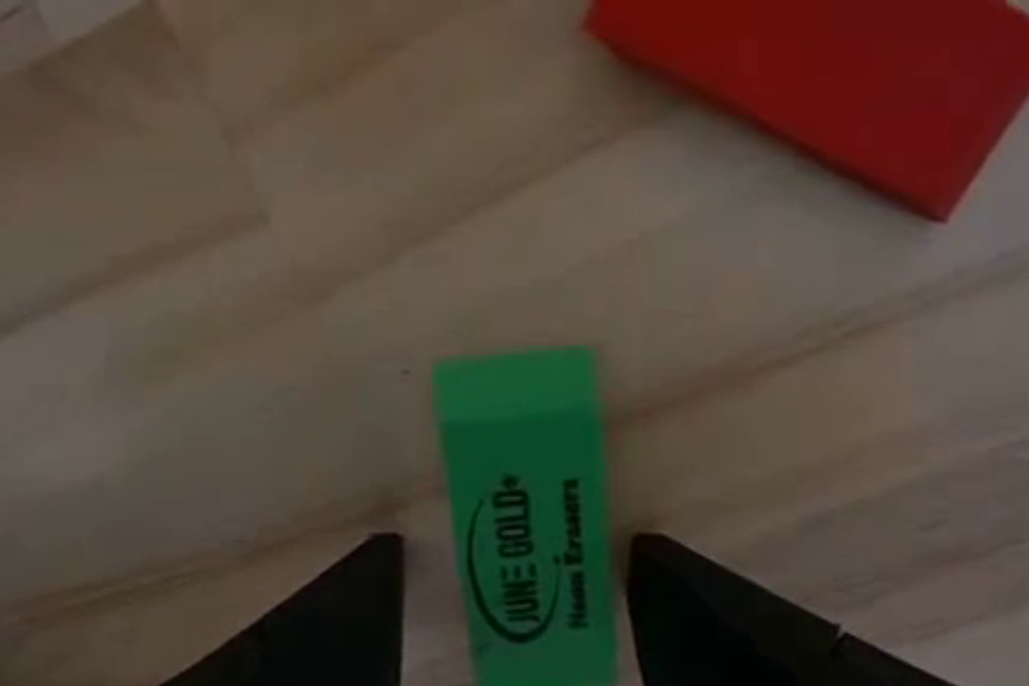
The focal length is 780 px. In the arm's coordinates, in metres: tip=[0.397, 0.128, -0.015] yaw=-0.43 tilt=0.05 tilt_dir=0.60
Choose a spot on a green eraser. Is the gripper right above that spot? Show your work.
Green eraser: at (526, 521)
Spot straight below the gripper: (527, 574)
Error right in the image ≈ -0.001 m
Error up in the image ≈ 0.010 m
Image right, in the arm's axes = (cos(yaw), sin(yaw)) = (cos(-0.43), sin(-0.43)) = (0.909, -0.417)
Image up, in the arm's axes = (-sin(yaw), cos(yaw)) = (0.417, 0.909)
Move = error right * image right + error up * image up = -0.001 * (0.909, -0.417) + 0.010 * (0.417, 0.909) = (0.003, 0.010) m
Goal = tip + move = (0.397, 0.128) + (0.003, 0.010) = (0.400, 0.138) m
Distance to move = sqrt(0.003^2 + 0.010^2) = 0.010 m
Lined up (within 0.02 m)? 0.010 < 0.02, so yes
